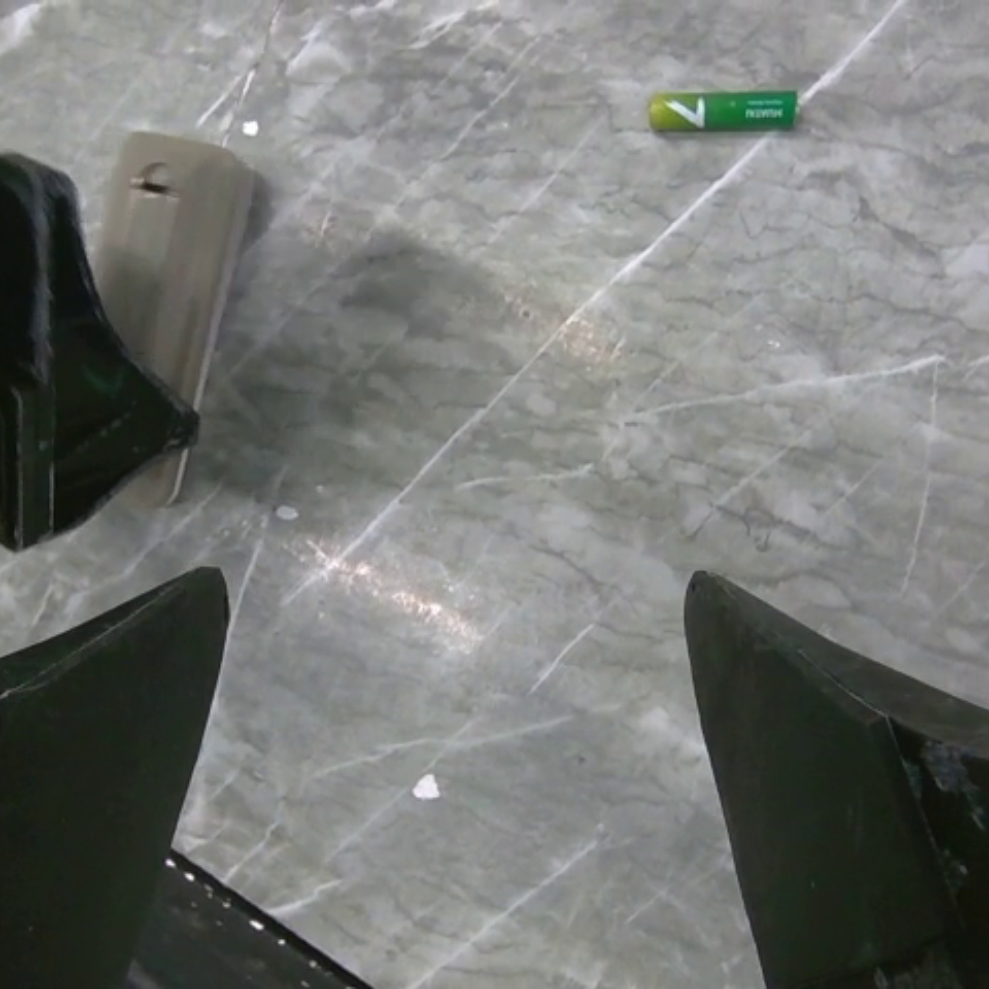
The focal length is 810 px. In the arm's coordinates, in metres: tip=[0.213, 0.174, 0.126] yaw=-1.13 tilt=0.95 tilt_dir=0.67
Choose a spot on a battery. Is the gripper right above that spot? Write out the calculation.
Battery: at (674, 112)
Spot straight below the gripper: (576, 562)
Offset right in the picture ≈ 0.033 m
Offset up in the picture ≈ 0.139 m
Picture right, in the arm's axes = (cos(yaw), sin(yaw)) = (cos(-1.13), sin(-1.13)) = (0.427, -0.904)
Picture up, in the arm's axes = (-sin(yaw), cos(yaw)) = (0.904, 0.427)
Move = offset right * picture right + offset up * picture up = 0.033 * (0.427, -0.904) + 0.139 * (0.904, 0.427) = (0.140, 0.030) m
New position = tip + move = (0.213, 0.174) + (0.140, 0.030) = (0.353, 0.204) m
Distance to move = sqrt(0.140^2 + 0.030^2) = 0.143 m
Lined up (within 0.02 m)? 0.143 >= 0.02, so no
